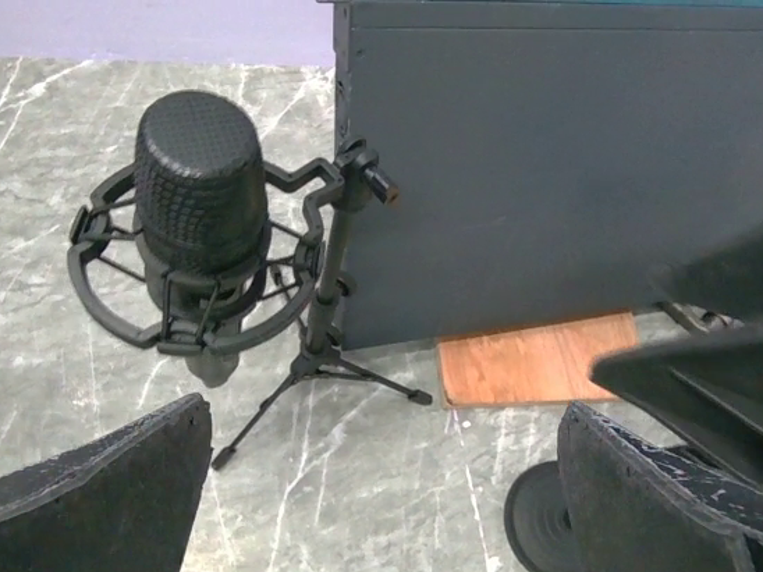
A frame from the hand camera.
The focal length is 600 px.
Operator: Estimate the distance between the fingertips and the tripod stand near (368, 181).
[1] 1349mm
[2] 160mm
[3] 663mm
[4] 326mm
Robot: 2
